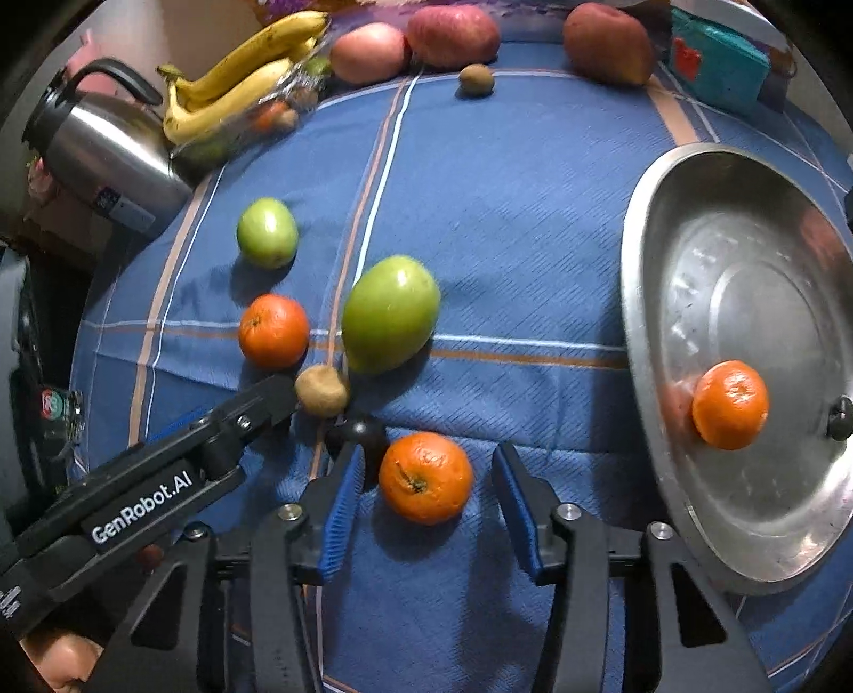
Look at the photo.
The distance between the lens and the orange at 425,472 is 11 cm.
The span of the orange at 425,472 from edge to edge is 4 cm.
